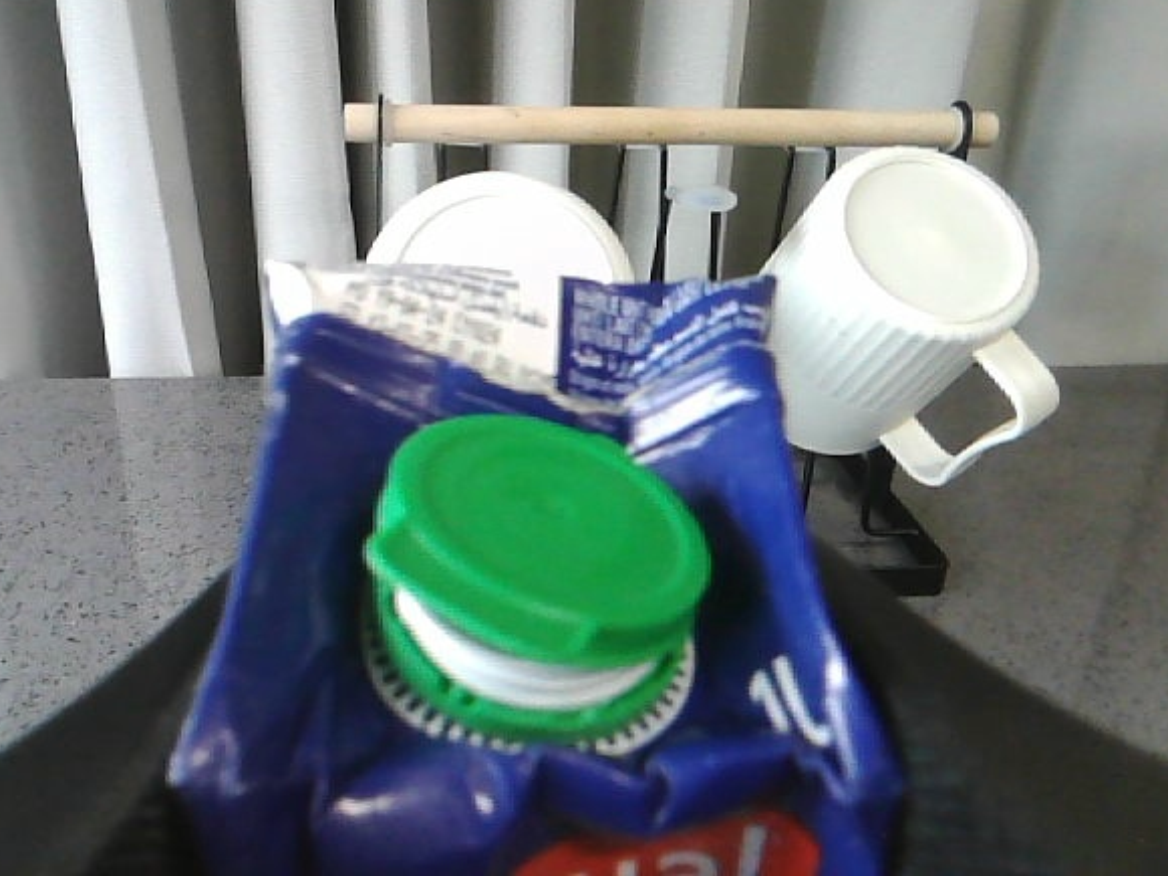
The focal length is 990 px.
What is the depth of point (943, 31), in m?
0.505
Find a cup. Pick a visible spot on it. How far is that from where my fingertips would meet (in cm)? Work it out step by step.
Where the fingertips would meet: at (544, 634), depth: about 11.6 cm
Cup: at (907, 266), depth: about 32.3 cm
Forward = object depth - fingertip depth = 32.3 - 11.6 = 20.7 cm
Right of the fingertips: about 11.7 cm
Down from the fingertips: about -6.1 cm
Distance = sqrt(forward^2 + right^2 + down^2) = sqrt(20.7^2 + 11.7^2 + (-6.1)^2) = 24.5 cm
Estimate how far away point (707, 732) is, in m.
0.087
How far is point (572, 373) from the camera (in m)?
0.119
